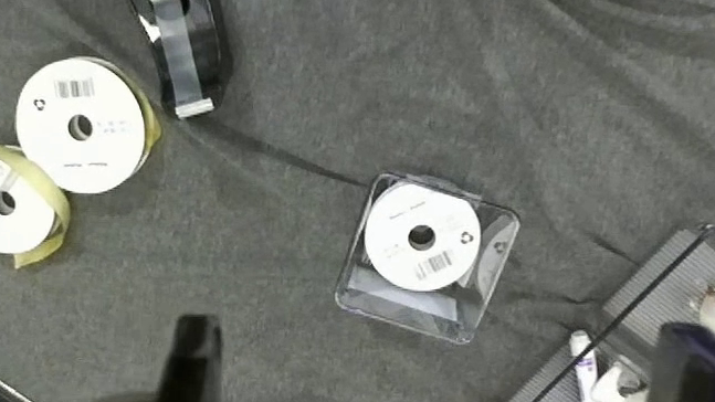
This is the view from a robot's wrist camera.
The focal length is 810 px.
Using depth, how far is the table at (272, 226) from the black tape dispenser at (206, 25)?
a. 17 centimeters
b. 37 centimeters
a
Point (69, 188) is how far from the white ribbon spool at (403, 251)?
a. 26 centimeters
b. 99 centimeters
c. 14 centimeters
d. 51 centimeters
a
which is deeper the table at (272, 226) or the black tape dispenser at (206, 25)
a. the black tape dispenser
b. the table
b
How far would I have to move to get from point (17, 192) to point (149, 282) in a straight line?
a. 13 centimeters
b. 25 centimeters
a
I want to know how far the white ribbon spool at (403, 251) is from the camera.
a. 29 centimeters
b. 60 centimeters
b
